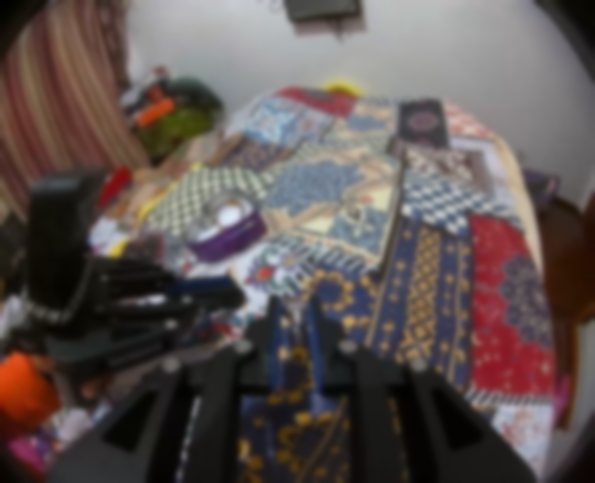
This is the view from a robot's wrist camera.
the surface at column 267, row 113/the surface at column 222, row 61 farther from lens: the surface at column 222, row 61
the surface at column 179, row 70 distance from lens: 128.8 cm
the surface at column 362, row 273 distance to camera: 18.3 cm
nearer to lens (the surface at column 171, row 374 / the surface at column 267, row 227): the surface at column 171, row 374
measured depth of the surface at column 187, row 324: 13.1 cm
